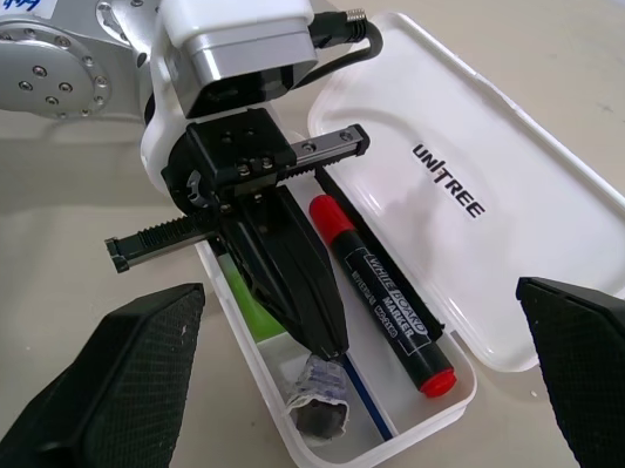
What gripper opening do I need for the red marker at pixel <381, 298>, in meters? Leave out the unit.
0.016
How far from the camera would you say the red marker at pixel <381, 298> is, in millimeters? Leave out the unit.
222
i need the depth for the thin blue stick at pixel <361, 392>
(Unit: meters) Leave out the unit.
0.204
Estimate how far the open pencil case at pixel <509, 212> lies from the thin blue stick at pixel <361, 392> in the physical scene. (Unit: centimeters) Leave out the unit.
10.4
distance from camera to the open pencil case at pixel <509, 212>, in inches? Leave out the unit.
8.2
